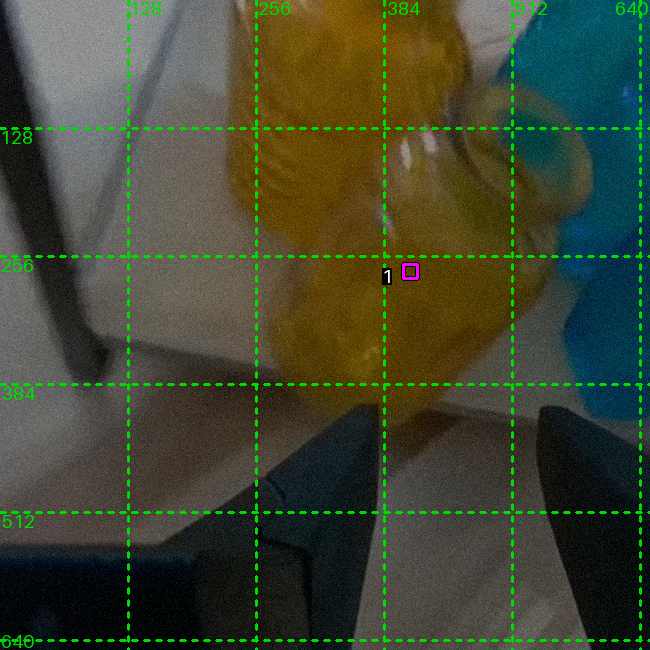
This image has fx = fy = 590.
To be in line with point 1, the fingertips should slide 0.01 m to the left.
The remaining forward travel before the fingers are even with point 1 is 0.05 m.
